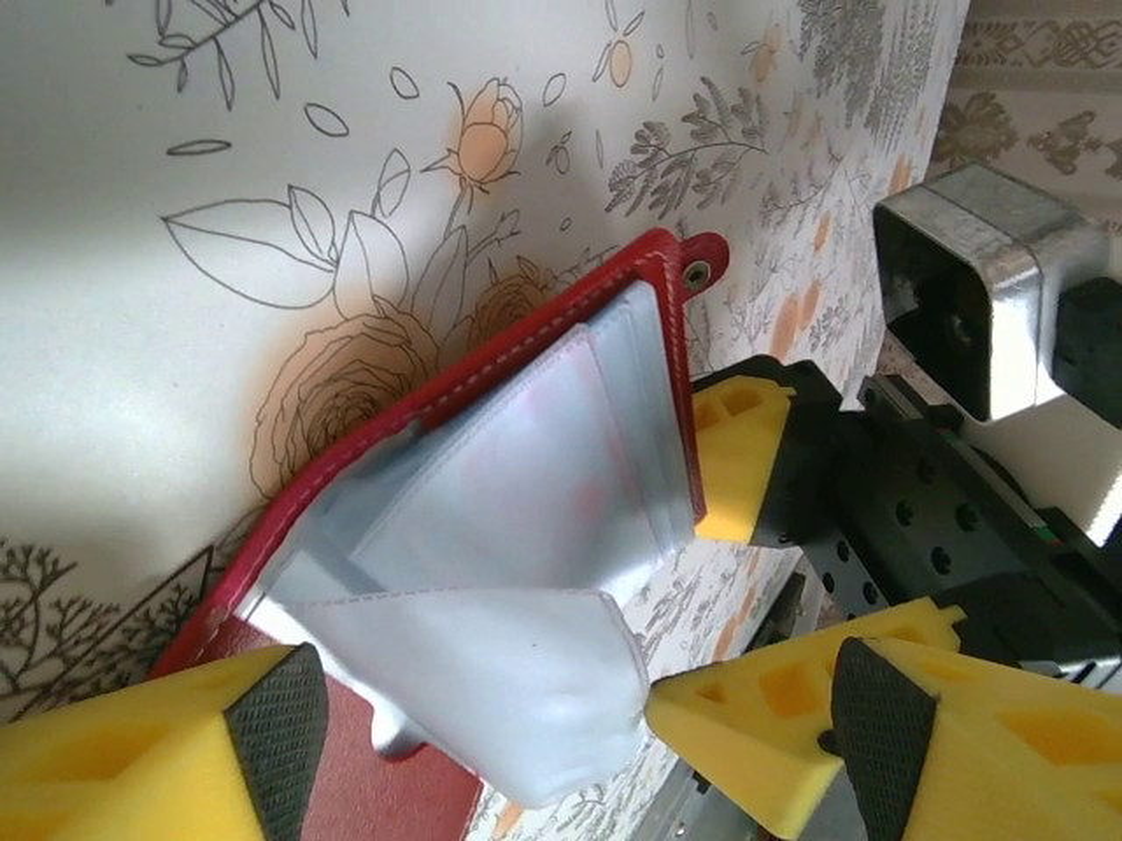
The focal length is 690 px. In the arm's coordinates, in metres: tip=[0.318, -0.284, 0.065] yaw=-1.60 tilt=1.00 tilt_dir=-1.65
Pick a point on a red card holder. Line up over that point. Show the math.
Red card holder: pixel (418, 798)
Going straight down, the gripper lands at: (409, 587)
Error right in the image ≈ 0.004 m
Error up in the image ≈ -0.072 m
Image right, in the arm's axes = (cos(yaw), sin(yaw)) = (cos(-1.60), sin(-1.60)) = (-0.029, -1.000)
Image up, in the arm's axes = (-sin(yaw), cos(yaw)) = (1.000, -0.029)
Move = error right * image right + error up * image up = 0.004 * (-0.029, -1.000) + (-0.072) * (1.000, -0.029) = (-0.072, -0.002) m
New position = tip + move = (0.318, -0.284) + (-0.072, -0.002) = (0.246, -0.286) m
Length of the move = sqrt((-0.072)^2 + (-0.002)^2) = 0.072 m
Lined up before moving (within 0.02 m)? 0.072 >= 0.02, so no
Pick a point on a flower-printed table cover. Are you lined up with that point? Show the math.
Flower-printed table cover: pixel (274, 205)
Going straight down, the gripper lands at: (409, 587)
Error right in the image ≈ 0.001 m
Error up in the image ≈ 0.058 m
Image right, in the arm's axes = (cos(yaw), sin(yaw)) = (cos(-1.60), sin(-1.60)) = (-0.029, -1.000)
Image up, in the arm's axes = (-sin(yaw), cos(yaw)) = (1.000, -0.029)
Move = error right * image right + error up * image up = 0.001 * (-0.029, -1.000) + 0.058 * (1.000, -0.029) = (0.058, -0.003) m
New position = tip + move = (0.318, -0.284) + (0.058, -0.003) = (0.376, -0.287) m
Length of the move = sqrt(0.058^2 + (-0.003)^2) = 0.058 m
Lined up (within 0.02 m)? 0.058 >= 0.02, so no
